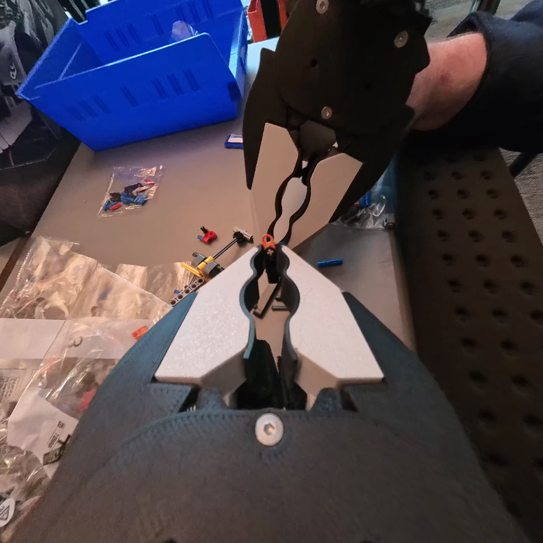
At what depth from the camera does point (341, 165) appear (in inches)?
5.46

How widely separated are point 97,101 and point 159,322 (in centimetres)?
39.6

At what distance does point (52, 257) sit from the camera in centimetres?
28.3

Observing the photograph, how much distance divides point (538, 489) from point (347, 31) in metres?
0.26

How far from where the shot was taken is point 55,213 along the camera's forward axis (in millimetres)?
353

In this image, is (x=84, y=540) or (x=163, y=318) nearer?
(x=84, y=540)

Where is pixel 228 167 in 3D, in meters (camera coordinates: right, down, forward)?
(-0.059, -0.142, 0.310)

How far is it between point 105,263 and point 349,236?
0.975 ft

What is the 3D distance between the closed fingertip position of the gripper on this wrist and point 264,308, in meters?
0.09

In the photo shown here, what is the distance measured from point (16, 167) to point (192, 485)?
0.50 meters

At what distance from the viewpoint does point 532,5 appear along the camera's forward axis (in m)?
0.18

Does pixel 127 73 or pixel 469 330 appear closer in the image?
pixel 469 330

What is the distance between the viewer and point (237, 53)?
0.32 metres

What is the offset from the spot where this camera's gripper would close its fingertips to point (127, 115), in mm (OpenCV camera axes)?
(-211, -213, 181)

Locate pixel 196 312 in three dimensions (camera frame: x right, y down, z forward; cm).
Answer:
(-2.8, 1.5, 8.5)

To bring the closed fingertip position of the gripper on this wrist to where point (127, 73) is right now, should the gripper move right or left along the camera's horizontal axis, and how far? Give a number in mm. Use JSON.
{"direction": "left", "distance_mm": 178}

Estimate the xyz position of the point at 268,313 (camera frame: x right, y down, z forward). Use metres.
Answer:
(-0.003, 0.040, 0.219)

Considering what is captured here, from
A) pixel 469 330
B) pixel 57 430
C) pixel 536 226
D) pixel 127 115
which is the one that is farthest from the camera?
pixel 536 226

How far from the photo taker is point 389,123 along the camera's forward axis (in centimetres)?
12.5

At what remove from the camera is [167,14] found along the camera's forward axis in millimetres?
376

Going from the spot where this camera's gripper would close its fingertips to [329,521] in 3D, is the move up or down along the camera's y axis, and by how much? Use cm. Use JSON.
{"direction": "down", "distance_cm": 5.7}

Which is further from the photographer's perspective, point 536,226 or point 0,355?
point 536,226

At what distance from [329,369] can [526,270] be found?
0.20m

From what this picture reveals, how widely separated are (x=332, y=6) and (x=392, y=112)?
0.180ft

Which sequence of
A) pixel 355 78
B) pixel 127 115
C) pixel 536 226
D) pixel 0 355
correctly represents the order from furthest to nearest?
pixel 536 226
pixel 127 115
pixel 0 355
pixel 355 78

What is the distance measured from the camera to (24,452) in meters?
0.18

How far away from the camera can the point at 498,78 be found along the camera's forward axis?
18.2cm
